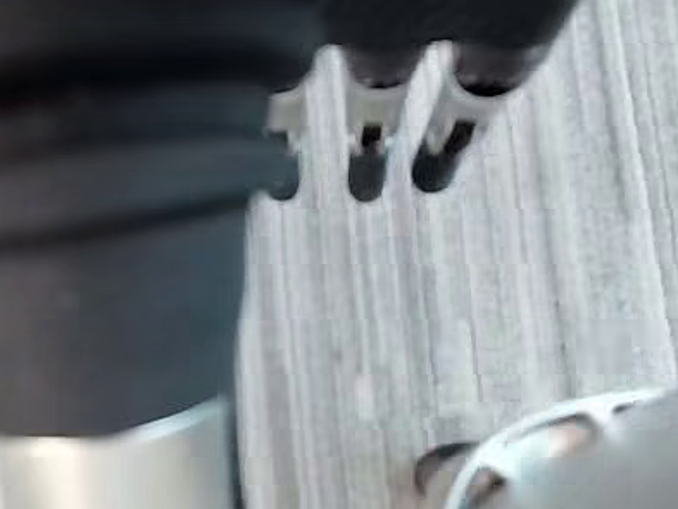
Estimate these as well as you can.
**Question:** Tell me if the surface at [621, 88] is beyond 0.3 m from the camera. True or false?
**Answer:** True.

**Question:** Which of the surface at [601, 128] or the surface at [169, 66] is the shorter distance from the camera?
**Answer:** It's the surface at [169, 66].

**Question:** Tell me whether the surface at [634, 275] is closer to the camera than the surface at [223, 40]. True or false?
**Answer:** False.

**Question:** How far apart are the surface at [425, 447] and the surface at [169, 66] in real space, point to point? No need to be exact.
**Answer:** It's about 0.55 m.

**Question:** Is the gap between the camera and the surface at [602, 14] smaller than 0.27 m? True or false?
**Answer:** False.

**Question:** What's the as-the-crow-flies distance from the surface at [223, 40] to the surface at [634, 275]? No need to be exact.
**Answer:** They're about 0.58 m apart.

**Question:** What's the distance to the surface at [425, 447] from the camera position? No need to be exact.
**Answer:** 0.54 m or so.

